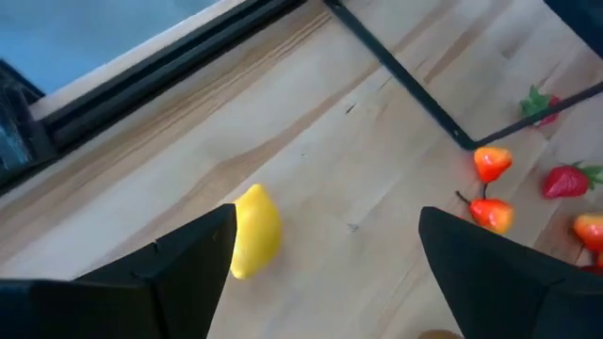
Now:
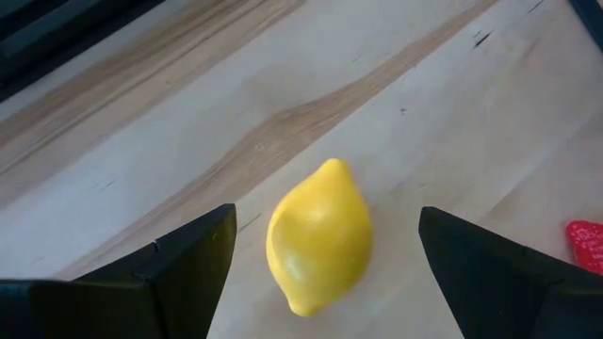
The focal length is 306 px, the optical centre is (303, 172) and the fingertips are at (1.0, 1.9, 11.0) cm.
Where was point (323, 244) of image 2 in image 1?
[251, 232]
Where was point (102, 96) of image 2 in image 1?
[112, 158]
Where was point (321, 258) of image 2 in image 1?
[250, 240]
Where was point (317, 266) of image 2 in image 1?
[247, 244]
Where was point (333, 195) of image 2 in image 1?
[257, 206]
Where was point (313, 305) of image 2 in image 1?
[247, 271]
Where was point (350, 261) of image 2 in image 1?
[269, 242]
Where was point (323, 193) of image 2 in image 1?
[251, 204]
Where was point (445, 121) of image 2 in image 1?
[331, 159]
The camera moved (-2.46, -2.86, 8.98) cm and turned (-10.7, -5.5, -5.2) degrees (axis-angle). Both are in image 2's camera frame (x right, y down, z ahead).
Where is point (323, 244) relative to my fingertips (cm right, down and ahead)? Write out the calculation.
In image 1: (251, 232)
Lens distortion: small
Corrected for the turn = (251, 232) rotated by (10.7, 5.5, 5.2) degrees = (279, 170)
Parallax in y = 170 - 244 = -74 px
Pixels from centre = 170 - 172 = -2 px
Depth = (focal length × move down - pixels from centre × move ahead) / parallax = (306 × (-2.86) - (-2) × 8.98) / (-74) = (-875.16 - (-17.96)) / (-74) = -857.2 / (-74) = 11.6 cm
Right of the camera = (x - centre x) × depth / focal length = (323 - 303) × 11.6 / 306 = 0.8 cm
Down from the camera = (y - centre y) × depth / focal length = (244 - 172) × 11.6 / 306 = 2.7 cm
Offset = (right, down, depth) - fingertips = (0.8, 2.7, 11.6) - (1.0, 1.9, 11.0) = (-0.2, 0.8, 0.6) cm
Between the fingers? maybe
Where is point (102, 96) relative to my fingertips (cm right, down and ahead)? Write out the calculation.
In image 1: (112, 158)
Lens distortion: small
Corrected for the turn = (112, 158) rotated by (10.7, 5.5, 5.2) degrees = (150, 86)
Parallax in x = 150 - 102 = 48 px
Pixels from centre = 150 - 303 = -153 px
Depth = (focal length × move right - pixels from centre × move ahead) / parallax = (306 × (-2.46) - (-153) × 8.98) / 48 = (-752.76 - (-1373.94)) / 48 = 621.18 / 48 = 12.9 cm
Right of the camera = (x - centre x) × depth / focal length = (102 - 303) × 12.9 / 306 = -8.5 cm
Down from the camera = (y - centre y) × depth / focal length = (96 - 172) × 12.9 / 306 = -3.2 cm
Offset = (right, down, depth) - fingertips = (-8.5, -3.2, 12.9) - (1.0, 1.9, 11.0) = (-9.5, -5.1, 1.9) cm
Between the fingers? no
